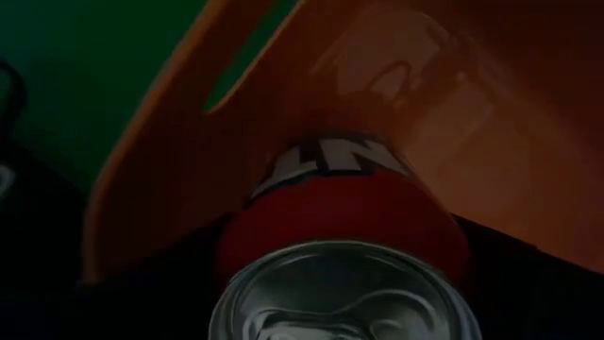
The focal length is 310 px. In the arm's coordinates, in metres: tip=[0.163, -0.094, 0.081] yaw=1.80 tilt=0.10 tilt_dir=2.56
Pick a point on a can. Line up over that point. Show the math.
Can: pixel (327, 289)
Going straight down, the gripper lands at: (332, 226)
Gap right in the picture ≈ -0.008 m
Gap up in the picture ≈ 0.003 m
Picture right, in the arm's axes = (cos(yaw), sin(yaw)) = (cos(1.80), sin(1.80)) = (-0.227, 0.974)
Picture up, in the arm's axes = (-sin(yaw), cos(yaw)) = (-0.974, -0.227)
Move = gap right × picture right + gap up × picture up = -0.008 × (-0.227, 0.974) + 0.003 × (-0.974, -0.227) = (-0.001, -0.008) m
Goal = tip + move = (0.163, -0.094) + (-0.001, -0.008) = (0.162, -0.102) m
Distance to move = √((-0.001)² + (-0.008)²) = 0.008 m
Lined up before the move (within 0.02 m)? 0.008 < 0.02, so yes
